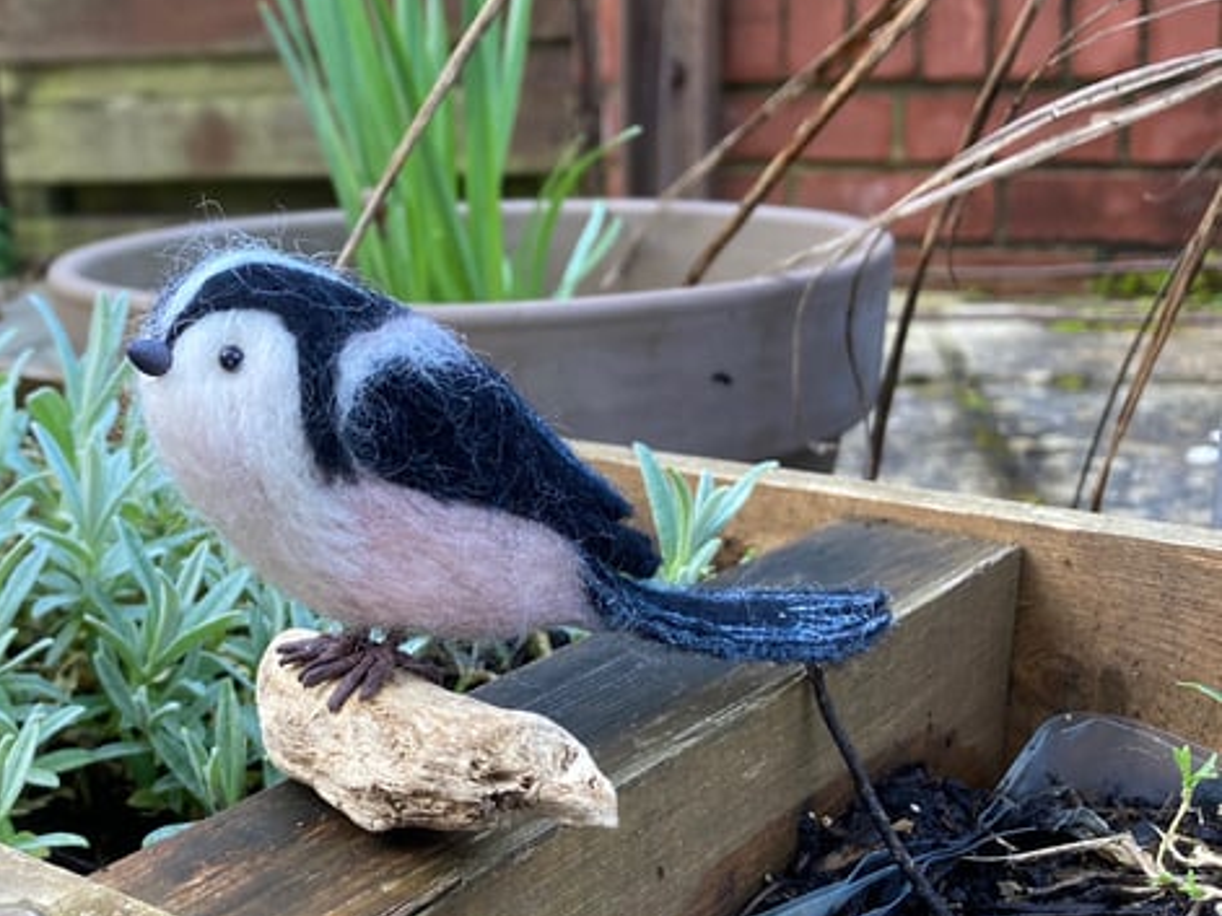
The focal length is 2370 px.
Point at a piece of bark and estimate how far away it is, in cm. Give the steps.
Position in the image: (426, 753)
Endpoints: (260, 717), (616, 797)
Span in the image = √((616 - 260)² + (797 - 717)²) = 365 px
Actual span ≈ 6.3 cm
Depth = focal length × actual span / span in the image = 2370 × 6.3 / 365 = 40.9 cm
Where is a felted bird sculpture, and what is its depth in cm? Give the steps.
Position in the image: (413, 483)
Endpoints: (133, 343), (834, 660)
Span in the image = √((834 - 133)² + (660 - 343)²) = 769 px
Actual span ≈ 13.3 cm
Depth = focal length × actual span / span in the image = 2370 × 13.3 / 769 = 41.0 cm
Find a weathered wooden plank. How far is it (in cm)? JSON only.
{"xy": [670, 855], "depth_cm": 46.1}
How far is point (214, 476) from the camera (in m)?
0.405
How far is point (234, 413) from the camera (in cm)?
39.8
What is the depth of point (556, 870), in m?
0.431
